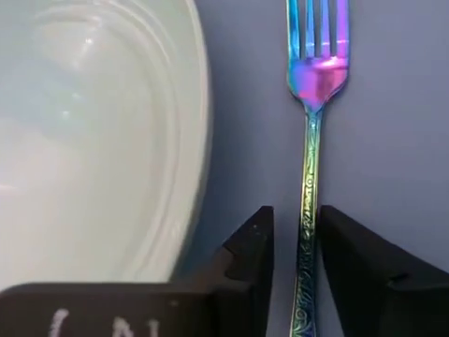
**Question:** what correction lines the end effector up with the fork near (317, 71)? horizontal and vertical
Tell me briefly.
**Answer:** That's 0.009m right and 0.051m up.

**Question:** In the wrist cam view, is the plate near (89, 110) up or down from where the gripper points, and by how much? Tell me briefly.
**Answer:** It's 0.032m up.

**Question:** In the direction the gripper is pointing, how far off is the fork near (317, 71)? Tell me briefly.
**Answer:** Approx. 0.028m.

**Question:** Sideways, where's the plate near (89, 110) compared to the fingertips? Tell me briefly.
**Answer:** Just about 0.103m left.

